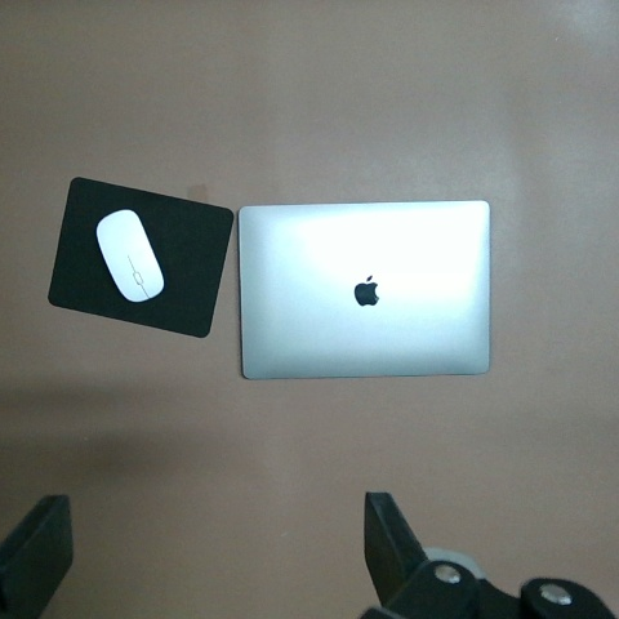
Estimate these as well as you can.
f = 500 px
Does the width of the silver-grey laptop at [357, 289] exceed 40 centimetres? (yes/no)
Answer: No.
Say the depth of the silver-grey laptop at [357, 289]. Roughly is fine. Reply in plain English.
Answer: Roughly 61 centimetres from the viewpoint.
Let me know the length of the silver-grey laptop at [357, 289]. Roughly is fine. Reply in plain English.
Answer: I'd guess 30 centimetres.
